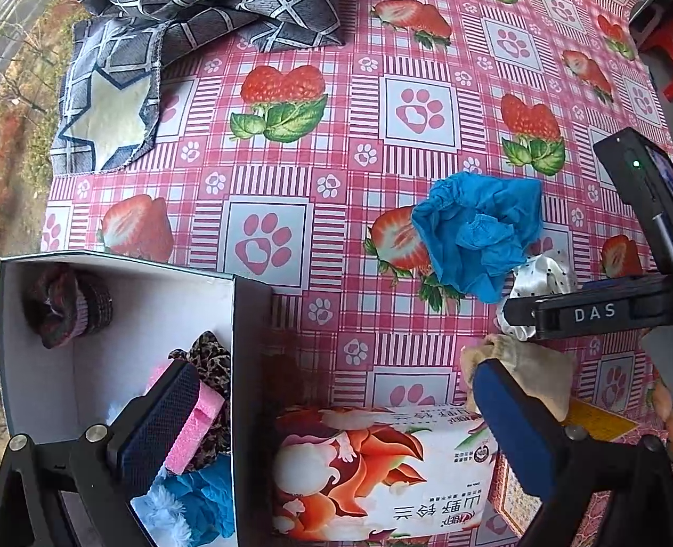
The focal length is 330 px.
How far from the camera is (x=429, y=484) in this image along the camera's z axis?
0.568 ft

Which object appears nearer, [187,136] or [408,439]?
[408,439]

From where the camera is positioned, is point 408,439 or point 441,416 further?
point 441,416

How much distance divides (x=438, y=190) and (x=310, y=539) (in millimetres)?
269

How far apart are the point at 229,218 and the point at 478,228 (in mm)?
188

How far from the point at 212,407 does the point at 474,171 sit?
0.27 metres

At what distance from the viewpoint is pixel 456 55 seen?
0.26 metres

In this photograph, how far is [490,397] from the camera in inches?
3.76

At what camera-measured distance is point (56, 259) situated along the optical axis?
6.44 inches

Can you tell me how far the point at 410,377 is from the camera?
0.24 meters

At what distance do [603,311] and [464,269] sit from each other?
4.72 inches

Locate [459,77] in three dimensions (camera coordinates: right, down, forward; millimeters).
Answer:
(119, -190, 260)

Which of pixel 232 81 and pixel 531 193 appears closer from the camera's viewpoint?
pixel 531 193

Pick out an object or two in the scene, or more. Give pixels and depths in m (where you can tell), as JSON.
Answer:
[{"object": "pink sponge", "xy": [195, 425], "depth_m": 0.173}, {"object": "dark scrunchie", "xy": [69, 305], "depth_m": 0.176}, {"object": "leopard-print scrunchie", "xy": [208, 352], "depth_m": 0.222}, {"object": "tissue pack", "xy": [380, 476], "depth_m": 0.174}, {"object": "white box", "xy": [50, 384]}]

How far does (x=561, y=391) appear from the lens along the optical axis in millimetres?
161

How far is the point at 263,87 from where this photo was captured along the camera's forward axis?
0.26m

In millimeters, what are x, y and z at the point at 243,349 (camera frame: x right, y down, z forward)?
(-49, 40, 163)

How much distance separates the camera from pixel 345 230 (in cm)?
24.8
